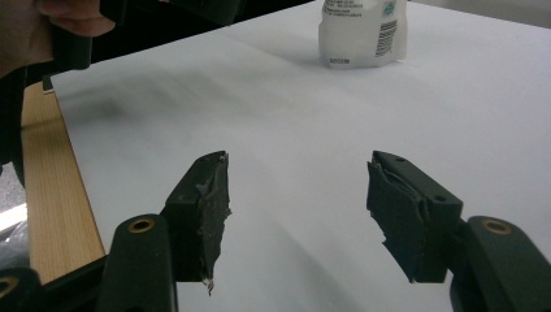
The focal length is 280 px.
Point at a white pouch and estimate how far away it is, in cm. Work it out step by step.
Location: (361, 39)
Edges: (319, 34), (406, 34)
Size in the image = 406 - 319 = 87 px
Actual size ≈ 8.8 cm
Distance = focal length · actual size / size in the image = 280 · 8.8 / 87 = 28.3 cm
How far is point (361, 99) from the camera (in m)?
0.252
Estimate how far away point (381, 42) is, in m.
0.277
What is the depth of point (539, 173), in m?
0.180
